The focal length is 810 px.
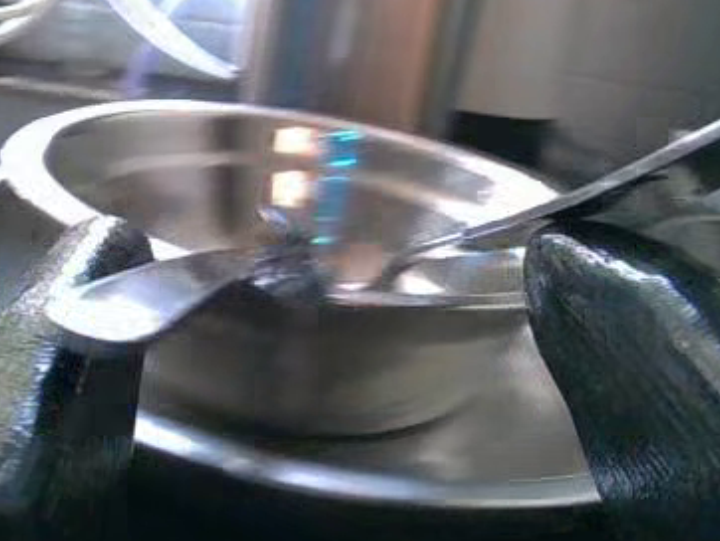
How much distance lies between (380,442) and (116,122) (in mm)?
113

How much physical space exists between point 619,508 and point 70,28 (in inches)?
21.03

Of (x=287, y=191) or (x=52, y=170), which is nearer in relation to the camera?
(x=52, y=170)

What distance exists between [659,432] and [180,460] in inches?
2.63

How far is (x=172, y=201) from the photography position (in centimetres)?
21.8

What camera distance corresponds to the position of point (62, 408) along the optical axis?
0.062 meters

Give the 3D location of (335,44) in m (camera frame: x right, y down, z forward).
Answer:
(-0.012, -0.108, 0.374)

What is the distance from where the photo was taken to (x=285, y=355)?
0.141 m

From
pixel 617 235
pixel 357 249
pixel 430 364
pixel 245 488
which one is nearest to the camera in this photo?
pixel 617 235

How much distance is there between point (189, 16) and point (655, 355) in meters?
0.521

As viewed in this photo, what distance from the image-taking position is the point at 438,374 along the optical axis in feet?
0.526

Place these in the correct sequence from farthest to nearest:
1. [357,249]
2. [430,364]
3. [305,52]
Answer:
1. [305,52]
2. [357,249]
3. [430,364]

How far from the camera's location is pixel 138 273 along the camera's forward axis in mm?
82

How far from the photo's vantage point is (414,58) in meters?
0.382

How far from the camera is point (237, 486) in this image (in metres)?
0.115

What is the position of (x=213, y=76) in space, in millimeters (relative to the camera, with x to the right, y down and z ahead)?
(-97, -130, 517)

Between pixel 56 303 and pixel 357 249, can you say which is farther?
pixel 357 249

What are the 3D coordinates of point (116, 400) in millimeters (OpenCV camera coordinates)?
(-23, 13, 76)

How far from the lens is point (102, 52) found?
1.770 feet

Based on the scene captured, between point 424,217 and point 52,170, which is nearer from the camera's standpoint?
point 52,170

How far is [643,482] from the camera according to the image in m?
0.080

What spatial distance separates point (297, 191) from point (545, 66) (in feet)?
1.060

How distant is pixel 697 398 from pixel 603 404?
0.016 metres
